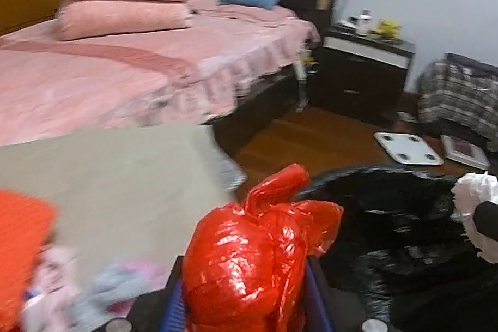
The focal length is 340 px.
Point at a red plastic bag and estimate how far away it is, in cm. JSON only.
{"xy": [243, 271], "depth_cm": 10.2}
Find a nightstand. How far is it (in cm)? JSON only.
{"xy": [360, 74], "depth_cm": 165.1}
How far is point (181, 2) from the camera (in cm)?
132.2
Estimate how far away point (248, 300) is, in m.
0.097
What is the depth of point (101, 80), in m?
0.806
